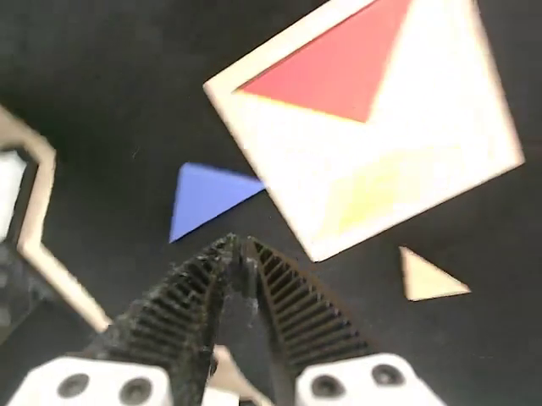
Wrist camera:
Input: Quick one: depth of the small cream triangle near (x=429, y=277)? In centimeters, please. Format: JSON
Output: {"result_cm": 24.0}
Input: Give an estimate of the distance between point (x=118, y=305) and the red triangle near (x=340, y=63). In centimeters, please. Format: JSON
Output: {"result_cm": 19.8}
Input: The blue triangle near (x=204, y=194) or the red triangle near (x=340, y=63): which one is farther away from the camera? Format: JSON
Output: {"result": "blue triangle"}
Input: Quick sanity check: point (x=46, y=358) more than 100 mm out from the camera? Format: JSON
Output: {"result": true}
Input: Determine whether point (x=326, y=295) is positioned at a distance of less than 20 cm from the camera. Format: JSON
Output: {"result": true}
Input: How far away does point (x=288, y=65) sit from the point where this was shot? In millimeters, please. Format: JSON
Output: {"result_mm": 189}
